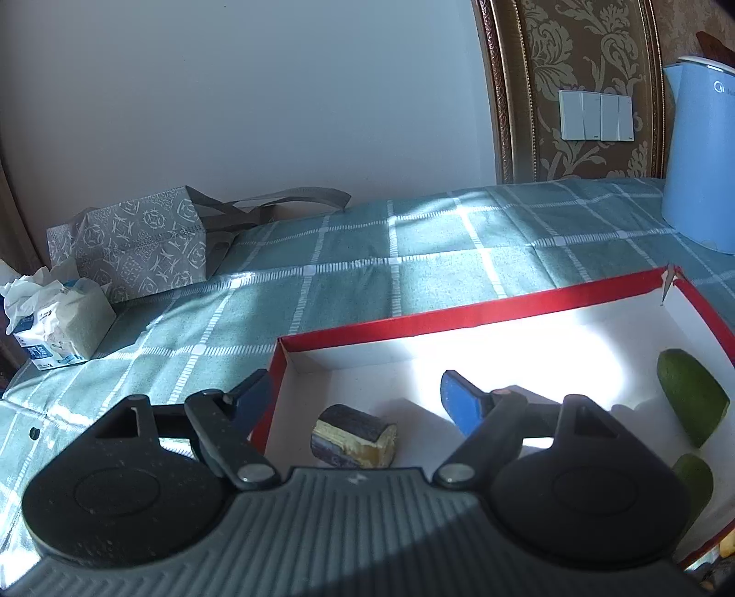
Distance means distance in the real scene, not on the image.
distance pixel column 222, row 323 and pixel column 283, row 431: I get 6.3 inches.
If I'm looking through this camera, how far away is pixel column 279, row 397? About 8.0 inches from the camera.
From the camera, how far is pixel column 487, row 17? That's 14.3 inches.
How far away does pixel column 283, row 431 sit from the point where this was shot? Pixel column 283, row 431 sits about 7.6 inches away.
